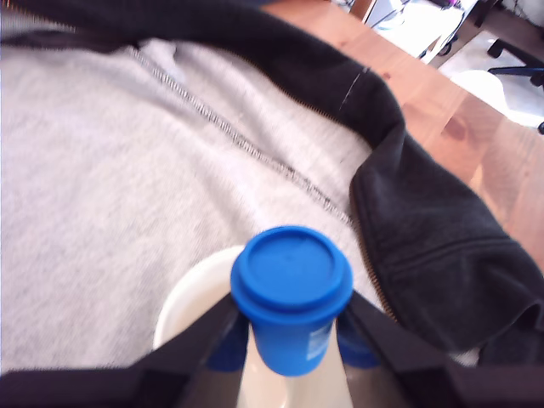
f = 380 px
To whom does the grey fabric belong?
The photo cannot show that.

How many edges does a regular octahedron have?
Twelve edges.

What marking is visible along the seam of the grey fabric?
A dark line of zigzag-like stitching runs along the seam of the grey fabric.

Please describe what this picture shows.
The picture shows a blue, cup-shaped object held between dark gripper fingers above a round whitish item, with grey and black fabric lying nearby and a wooden floor in the background.

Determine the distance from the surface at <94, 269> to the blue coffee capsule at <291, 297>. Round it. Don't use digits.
Sixteen centimetres

